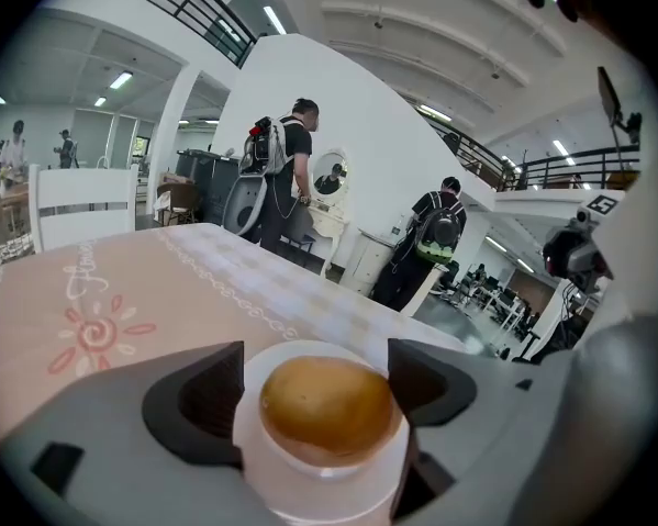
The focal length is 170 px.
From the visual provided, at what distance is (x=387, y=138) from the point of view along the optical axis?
1.849 meters

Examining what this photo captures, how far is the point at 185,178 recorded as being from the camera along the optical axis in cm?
153.3

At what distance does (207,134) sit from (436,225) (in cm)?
687.4

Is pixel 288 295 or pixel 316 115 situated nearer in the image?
pixel 288 295

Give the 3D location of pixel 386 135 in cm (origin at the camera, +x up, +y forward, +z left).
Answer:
(169.5, 183.6, -77.5)

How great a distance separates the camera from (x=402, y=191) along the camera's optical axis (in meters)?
2.020

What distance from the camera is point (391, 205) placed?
210.1 centimetres

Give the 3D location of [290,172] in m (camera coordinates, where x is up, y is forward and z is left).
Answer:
(0.658, 1.100, 0.275)

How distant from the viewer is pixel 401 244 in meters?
1.559

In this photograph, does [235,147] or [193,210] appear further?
[235,147]

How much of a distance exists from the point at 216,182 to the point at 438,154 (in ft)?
9.319

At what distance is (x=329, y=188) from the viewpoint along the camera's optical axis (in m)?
2.186

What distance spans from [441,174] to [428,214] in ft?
3.948

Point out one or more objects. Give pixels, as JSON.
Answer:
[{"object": "food", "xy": [327, 410]}, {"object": "plate", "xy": [323, 489]}]

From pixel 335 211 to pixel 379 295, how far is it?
1221 mm

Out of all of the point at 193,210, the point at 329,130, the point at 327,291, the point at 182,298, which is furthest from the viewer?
the point at 329,130

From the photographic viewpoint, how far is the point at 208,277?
0.682 ft

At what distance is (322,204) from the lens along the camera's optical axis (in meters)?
2.185
